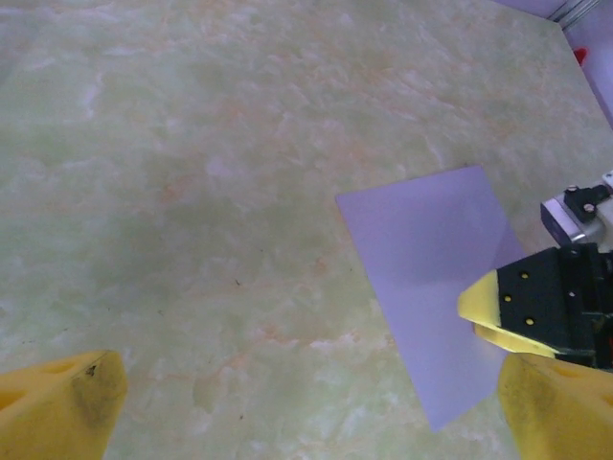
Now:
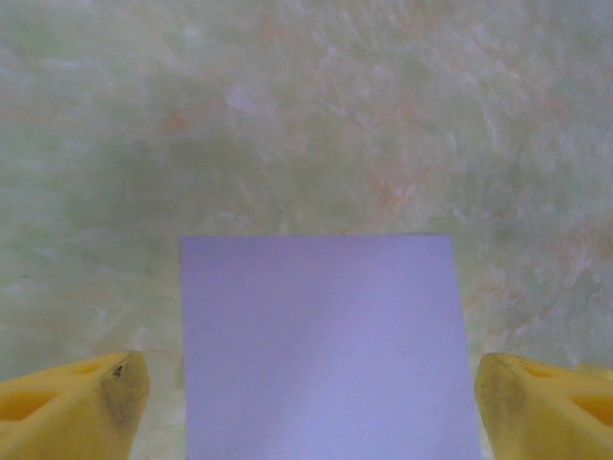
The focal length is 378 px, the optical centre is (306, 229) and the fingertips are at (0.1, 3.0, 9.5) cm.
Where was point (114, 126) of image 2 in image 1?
[121, 204]
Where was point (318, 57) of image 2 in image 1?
[276, 123]
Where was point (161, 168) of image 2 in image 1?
[160, 230]
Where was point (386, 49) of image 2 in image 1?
[332, 106]
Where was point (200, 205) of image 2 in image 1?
[195, 255]
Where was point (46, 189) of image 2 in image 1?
[75, 259]
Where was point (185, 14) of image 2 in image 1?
[165, 110]
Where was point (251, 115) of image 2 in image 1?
[227, 178]
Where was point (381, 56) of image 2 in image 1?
[329, 112]
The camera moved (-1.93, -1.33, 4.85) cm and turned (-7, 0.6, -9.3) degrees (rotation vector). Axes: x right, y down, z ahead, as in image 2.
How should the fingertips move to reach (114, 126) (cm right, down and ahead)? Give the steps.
In image 1: (121, 204)
Lens distortion: small
Without the rotation = (121, 204) rotated by (7, -0.6, 9.3) degrees = (123, 126)
Shift in x = 123 - 114 = 9 px, too small to triangulate
Estimated depth ≈ 19.2 cm
Right of the camera ≈ -9.9 cm
Down from the camera ≈ -5.3 cm
Offset = (right, down, depth) - fingertips = (-9.9, -5.3, 19.2) - (0.1, 3.0, 9.5) = (-10.0, -8.3, 9.7) cm
Would closing now pinch that exact spot? no
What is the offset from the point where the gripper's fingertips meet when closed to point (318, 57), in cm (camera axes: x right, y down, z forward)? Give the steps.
In image 1: (276, 123)
Lens distortion: small
Without the rotation = (276, 123) rotated by (7, -0.6, 9.3) degrees = (293, 67)
Shift in x = 293 - 318 = -25 px
Pixels from centre = 293 - 306 = -13 px
Depth = (focal length × move right - pixels from centre × move ahead) / shift = (378 × (-1.93) - (-13) × 4.85) / (-25) = (-729.54 - (-63.05)) / (-25) = -666.49 / (-25) = 26.7 cm
Right of the camera = (x - centre x) × depth / focal length = (318 - 306) × 26.7 / 378 = 0.8 cm
Down from the camera = (y - centre y) × depth / focal length = (57 - 229) × 26.7 / 378 = -12.1 cm
Offset = (right, down, depth) - fingertips = (0.8, -12.1, 26.7) - (0.1, 3.0, 9.5) = (0.7, -15.1, 17.2) cm
Would closing now pinch that exact spot? no
